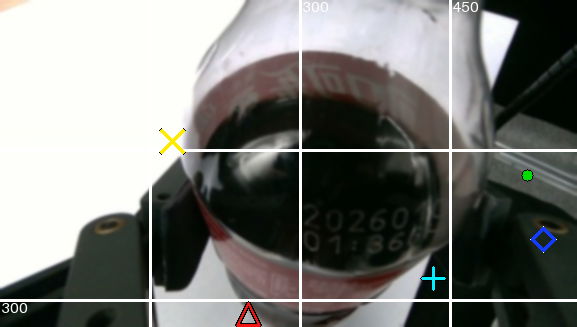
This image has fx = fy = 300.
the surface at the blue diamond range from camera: 64 mm.
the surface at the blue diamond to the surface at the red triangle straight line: 134 mm.
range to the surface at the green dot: 1152 mm.
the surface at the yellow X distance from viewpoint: 224 mm.
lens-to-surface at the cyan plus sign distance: 177 mm.
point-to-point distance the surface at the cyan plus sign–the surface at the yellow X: 201 mm.
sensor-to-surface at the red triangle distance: 155 mm.
